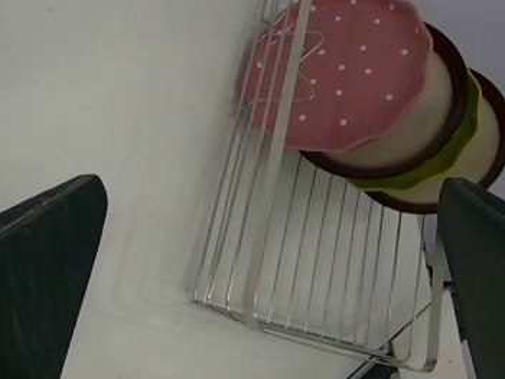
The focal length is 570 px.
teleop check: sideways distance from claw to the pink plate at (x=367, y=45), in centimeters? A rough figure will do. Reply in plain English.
Around 8 centimetres to the right.

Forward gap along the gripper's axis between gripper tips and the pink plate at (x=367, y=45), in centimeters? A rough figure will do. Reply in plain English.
34 centimetres ahead.

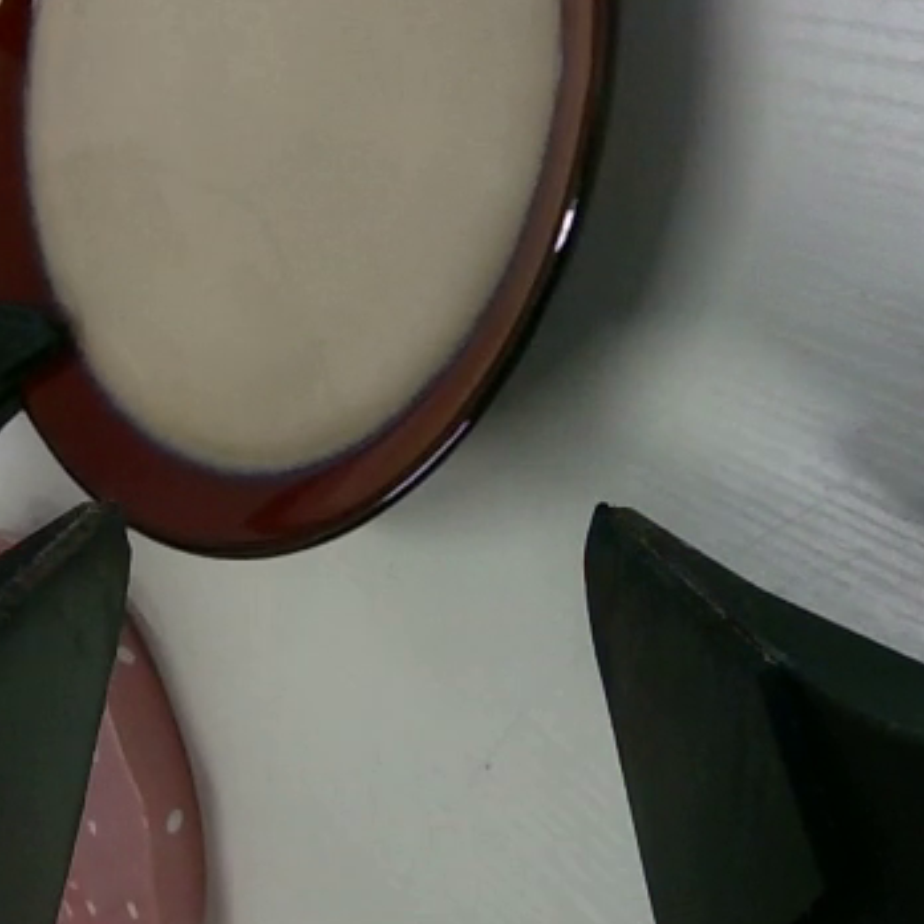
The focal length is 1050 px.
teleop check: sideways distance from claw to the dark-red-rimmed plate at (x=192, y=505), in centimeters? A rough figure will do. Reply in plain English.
Around 4 centimetres to the left.

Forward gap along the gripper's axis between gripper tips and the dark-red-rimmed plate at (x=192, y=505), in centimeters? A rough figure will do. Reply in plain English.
5 centimetres ahead.

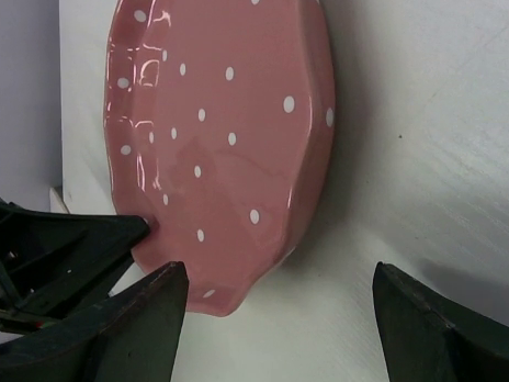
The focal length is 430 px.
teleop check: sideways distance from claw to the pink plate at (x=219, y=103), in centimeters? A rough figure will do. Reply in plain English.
Around 3 centimetres to the left.

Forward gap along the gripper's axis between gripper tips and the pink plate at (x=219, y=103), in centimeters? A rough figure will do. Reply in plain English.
10 centimetres ahead.

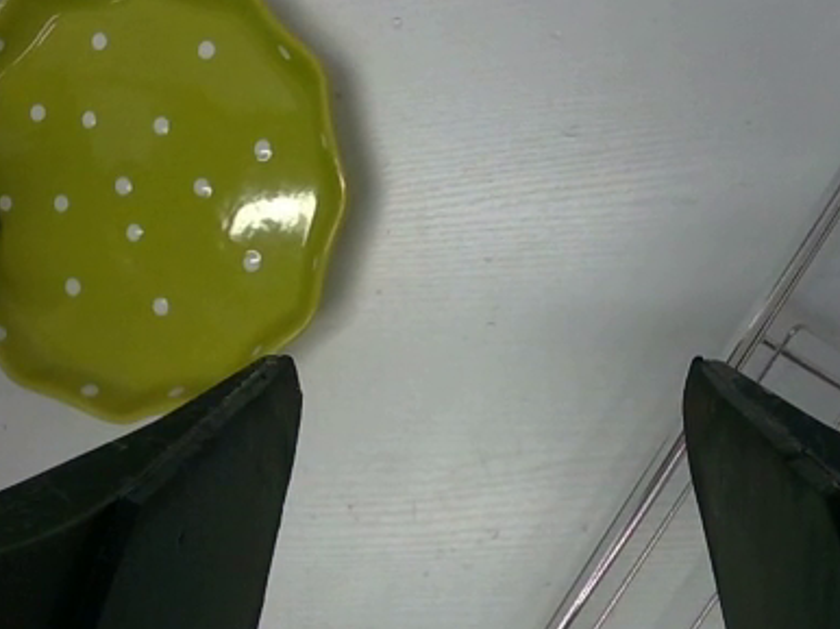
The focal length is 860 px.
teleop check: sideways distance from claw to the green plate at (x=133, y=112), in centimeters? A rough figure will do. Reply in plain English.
Around 15 centimetres to the left.

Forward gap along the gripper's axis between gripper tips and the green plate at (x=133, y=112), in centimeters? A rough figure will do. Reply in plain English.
20 centimetres ahead.

